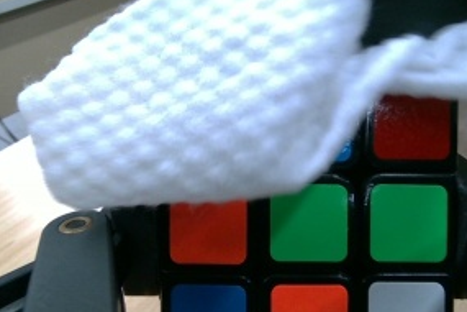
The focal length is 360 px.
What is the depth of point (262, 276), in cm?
7.2
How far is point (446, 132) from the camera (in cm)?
7.2
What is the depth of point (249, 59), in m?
0.067
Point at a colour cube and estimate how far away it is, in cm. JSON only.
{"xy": [308, 256], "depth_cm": 7.2}
